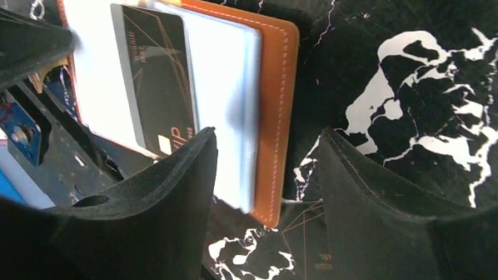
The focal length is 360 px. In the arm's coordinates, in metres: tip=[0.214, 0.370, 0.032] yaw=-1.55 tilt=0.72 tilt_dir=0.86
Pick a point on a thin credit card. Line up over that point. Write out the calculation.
Thin credit card: at (154, 28)
Spot straight below the gripper: (275, 127)
Error right in the image ≈ -0.063 m
Error up in the image ≈ 0.035 m
Image right, in the arm's axes = (cos(yaw), sin(yaw)) = (cos(-1.55), sin(-1.55)) = (0.021, -1.000)
Image up, in the arm's axes = (-sin(yaw), cos(yaw)) = (1.000, 0.021)
Move = error right × image right + error up × image up = -0.063 × (0.021, -1.000) + 0.035 × (1.000, 0.021) = (0.034, 0.064) m
New position = tip + move = (0.214, 0.370) + (0.034, 0.064) = (0.248, 0.434) m
Distance to move = √(0.034² + 0.064²) = 0.072 m
Lined up already (within 0.02 m)? 0.072 ≥ 0.02, so no
